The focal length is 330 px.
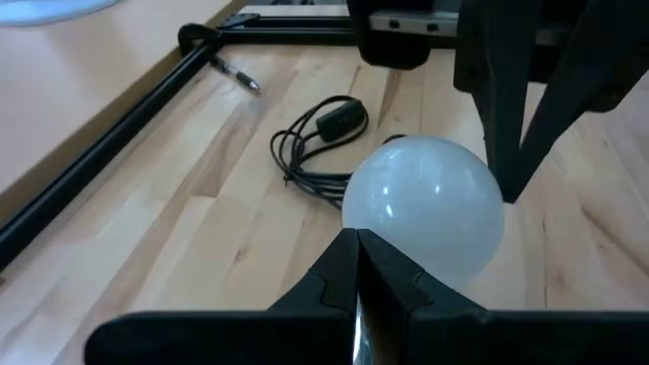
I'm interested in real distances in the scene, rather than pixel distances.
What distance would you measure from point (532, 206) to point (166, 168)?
1.170 feet

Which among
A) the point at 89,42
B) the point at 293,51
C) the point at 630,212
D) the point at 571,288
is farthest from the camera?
the point at 89,42

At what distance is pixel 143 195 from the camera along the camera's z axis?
32.4 cm

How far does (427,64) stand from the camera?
45.8 cm

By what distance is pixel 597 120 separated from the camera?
0.349m

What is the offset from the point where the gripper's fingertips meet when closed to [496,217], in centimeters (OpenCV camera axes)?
(5.1, -0.7, 0.9)

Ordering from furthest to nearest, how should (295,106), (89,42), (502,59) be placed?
(89,42) > (295,106) > (502,59)

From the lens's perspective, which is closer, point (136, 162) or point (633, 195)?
point (633, 195)

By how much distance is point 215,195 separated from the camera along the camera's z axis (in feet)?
1.039

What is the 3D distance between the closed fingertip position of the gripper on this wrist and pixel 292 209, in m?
0.192

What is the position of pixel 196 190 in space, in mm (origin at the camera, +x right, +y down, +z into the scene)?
(-130, 4, 324)

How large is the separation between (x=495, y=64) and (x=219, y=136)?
0.317 m

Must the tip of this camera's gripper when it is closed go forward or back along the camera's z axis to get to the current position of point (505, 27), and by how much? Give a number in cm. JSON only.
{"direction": "forward", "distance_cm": 1.8}

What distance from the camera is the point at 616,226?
0.259m

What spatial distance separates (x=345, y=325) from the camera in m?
0.035

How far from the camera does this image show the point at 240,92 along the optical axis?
444 millimetres

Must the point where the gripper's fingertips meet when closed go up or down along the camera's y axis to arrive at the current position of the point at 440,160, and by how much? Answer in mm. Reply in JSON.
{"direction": "up", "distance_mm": 28}

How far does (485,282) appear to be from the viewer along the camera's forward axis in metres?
0.237

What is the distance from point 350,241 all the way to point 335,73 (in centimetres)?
40.7

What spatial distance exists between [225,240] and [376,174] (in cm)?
19.7

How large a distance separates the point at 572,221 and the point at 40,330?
16.48 inches

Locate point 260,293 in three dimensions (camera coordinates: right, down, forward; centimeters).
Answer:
(-5.0, 8.1, 24.5)

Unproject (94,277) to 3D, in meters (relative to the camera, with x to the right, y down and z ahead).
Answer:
(-0.189, 0.075, 0.265)

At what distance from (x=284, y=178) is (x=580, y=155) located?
0.289 meters

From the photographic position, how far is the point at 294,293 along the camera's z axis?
64mm

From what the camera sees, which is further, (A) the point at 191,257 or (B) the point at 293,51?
(B) the point at 293,51

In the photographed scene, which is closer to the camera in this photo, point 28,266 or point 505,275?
point 505,275
